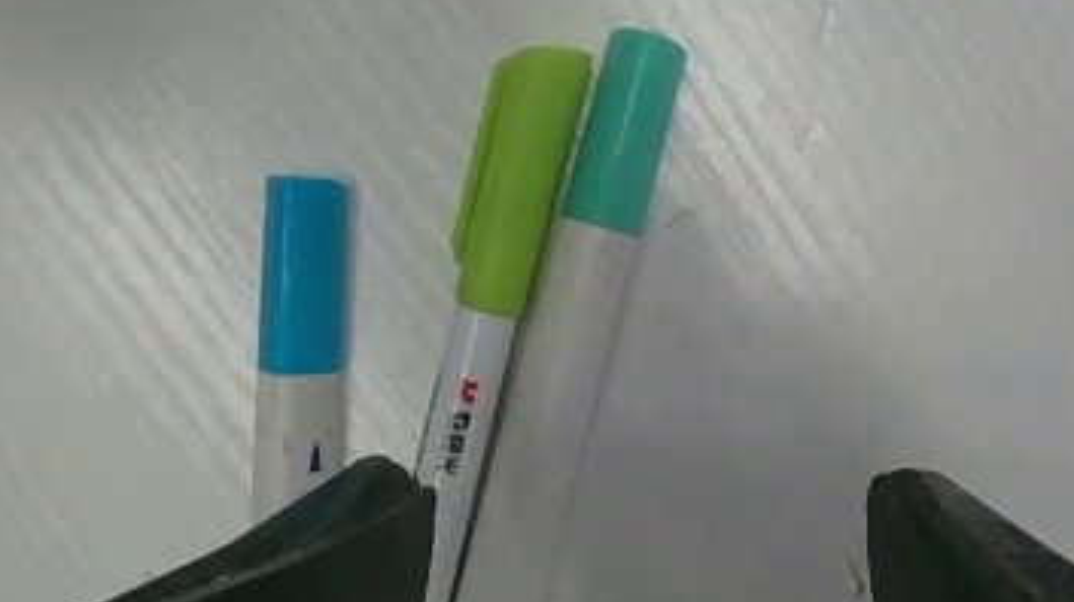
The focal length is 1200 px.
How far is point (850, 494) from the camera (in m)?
0.20
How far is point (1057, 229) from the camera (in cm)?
19.1
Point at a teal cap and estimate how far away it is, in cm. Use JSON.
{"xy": [625, 129], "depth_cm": 18.2}
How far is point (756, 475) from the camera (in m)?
0.19
